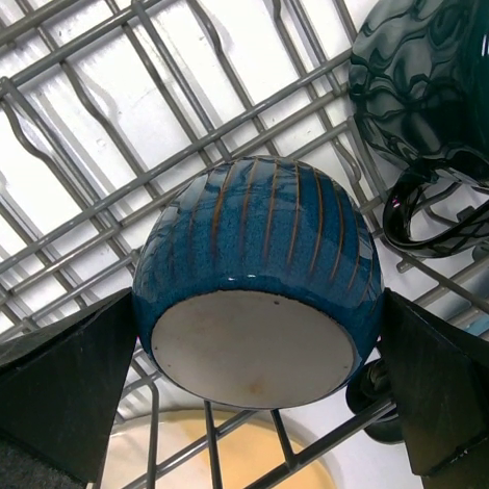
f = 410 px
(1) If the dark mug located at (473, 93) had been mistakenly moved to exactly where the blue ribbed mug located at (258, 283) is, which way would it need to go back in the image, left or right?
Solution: right
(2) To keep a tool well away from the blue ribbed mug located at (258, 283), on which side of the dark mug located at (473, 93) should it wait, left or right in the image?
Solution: right
